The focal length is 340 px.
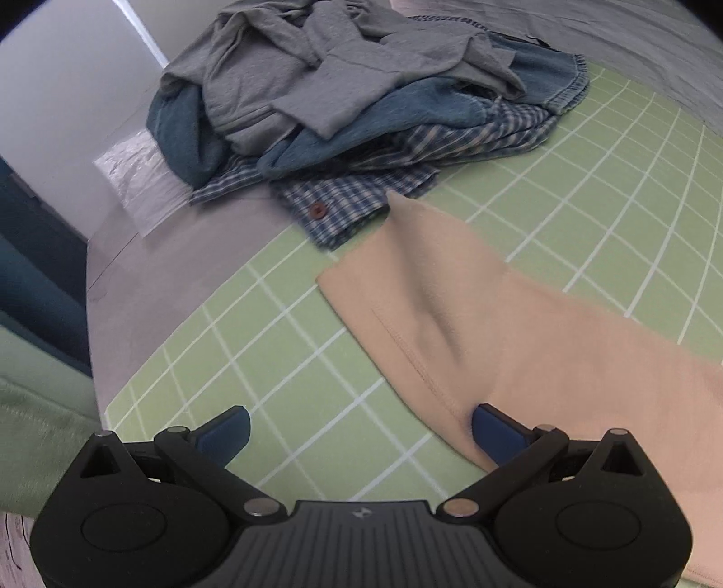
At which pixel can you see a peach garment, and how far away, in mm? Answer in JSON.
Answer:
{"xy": [520, 326], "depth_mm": 162}

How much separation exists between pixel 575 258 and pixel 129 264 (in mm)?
407

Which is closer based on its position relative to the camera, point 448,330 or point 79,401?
point 448,330

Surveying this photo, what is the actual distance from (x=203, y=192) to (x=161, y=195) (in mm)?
88

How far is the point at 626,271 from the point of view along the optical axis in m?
0.155

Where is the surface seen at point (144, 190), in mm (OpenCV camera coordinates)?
(-269, -171, 331)

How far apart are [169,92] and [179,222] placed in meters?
0.148

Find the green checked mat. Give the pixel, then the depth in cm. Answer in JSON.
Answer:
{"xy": [280, 344], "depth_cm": 19.8}

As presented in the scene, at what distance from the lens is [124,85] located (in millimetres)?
287

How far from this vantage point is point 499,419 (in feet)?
0.382

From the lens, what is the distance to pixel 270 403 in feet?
0.600

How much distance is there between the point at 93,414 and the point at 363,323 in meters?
0.265

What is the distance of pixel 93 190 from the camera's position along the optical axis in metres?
0.360

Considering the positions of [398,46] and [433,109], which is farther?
[398,46]

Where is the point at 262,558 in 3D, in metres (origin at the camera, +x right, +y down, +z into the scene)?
(-0.017, 0.039, 0.045)

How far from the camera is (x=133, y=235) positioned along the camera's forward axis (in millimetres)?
332

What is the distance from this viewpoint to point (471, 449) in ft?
0.466

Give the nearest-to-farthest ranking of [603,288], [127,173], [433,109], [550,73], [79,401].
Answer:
[603,288] < [433,109] < [79,401] < [550,73] < [127,173]

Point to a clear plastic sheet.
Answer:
[136,181]

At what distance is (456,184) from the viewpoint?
21.6 cm
